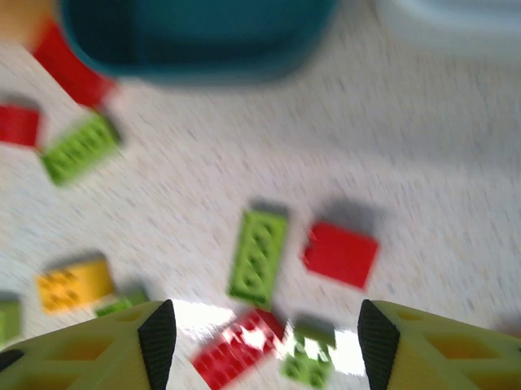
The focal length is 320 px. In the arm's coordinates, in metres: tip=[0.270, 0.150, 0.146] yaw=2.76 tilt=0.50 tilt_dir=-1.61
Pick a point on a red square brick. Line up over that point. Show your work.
Red square brick: pixel (340, 253)
Spot straight below the gripper: (300, 248)
Offset right in the picture ≈ 0.026 m
Offset up in the picture ≈ 0.002 m
Picture right, in the arm's axes = (cos(yaw), sin(yaw)) = (cos(2.76), sin(2.76)) = (-0.928, 0.372)
Picture up, in the arm's axes = (-sin(yaw), cos(yaw)) = (-0.372, -0.928)
Move = offset right * picture right + offset up * picture up = 0.026 * (-0.928, 0.372) + 0.002 * (-0.372, -0.928) = (-0.025, 0.008) m
Goal = tip + move = (0.270, 0.150) + (-0.025, 0.008) = (0.245, 0.158) m
Length of the move = sqrt((-0.025)^2 + 0.008^2) = 0.026 m
Lined up already (within 0.02 m)? 0.026 >= 0.02, so no
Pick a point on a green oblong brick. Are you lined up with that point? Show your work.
Green oblong brick: pixel (259, 256)
Spot straight below the gripper: (300, 248)
Offset right in the picture ≈ -0.029 m
Offset up in the picture ≈ -0.004 m
Picture right, in the arm's axes = (cos(yaw), sin(yaw)) = (cos(2.76), sin(2.76)) = (-0.928, 0.372)
Picture up, in the arm's axes = (-sin(yaw), cos(yaw)) = (-0.372, -0.928)
Move = offset right * picture right + offset up * picture up = -0.029 * (-0.928, 0.372) + (-0.004) * (-0.372, -0.928) = (0.028, -0.007) m
Goal = tip + move = (0.270, 0.150) + (0.028, -0.007) = (0.298, 0.143) m
Length of the move = sqrt(0.028^2 + (-0.007)^2) = 0.029 m
Lined up (within 0.02 m)? 0.029 >= 0.02, so no
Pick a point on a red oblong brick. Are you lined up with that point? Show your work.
Red oblong brick: pixel (240, 351)
Spot straight below the gripper: (300, 248)
Offset right in the picture ≈ -0.041 m
Offset up in the picture ≈ -0.069 m
Picture right, in the arm's axes = (cos(yaw), sin(yaw)) = (cos(2.76), sin(2.76)) = (-0.928, 0.372)
Picture up, in the arm's axes = (-sin(yaw), cos(yaw)) = (-0.372, -0.928)
Move = offset right * picture right + offset up * picture up = -0.041 * (-0.928, 0.372) + (-0.069) * (-0.372, -0.928) = (0.064, 0.049) m
Goal = tip + move = (0.270, 0.150) + (0.064, 0.049) = (0.334, 0.199) m
Length of the move = sqrt(0.064^2 + 0.049^2) = 0.081 m
Lined up (within 0.02 m)? 0.081 >= 0.02, so no
